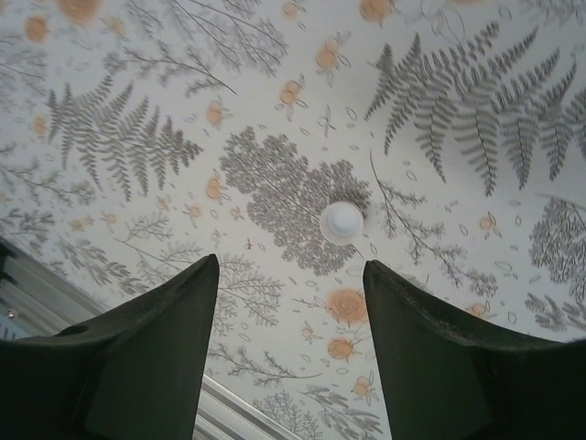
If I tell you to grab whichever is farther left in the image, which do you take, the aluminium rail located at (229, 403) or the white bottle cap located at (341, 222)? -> the aluminium rail
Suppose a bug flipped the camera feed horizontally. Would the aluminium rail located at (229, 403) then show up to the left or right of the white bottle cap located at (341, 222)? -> right
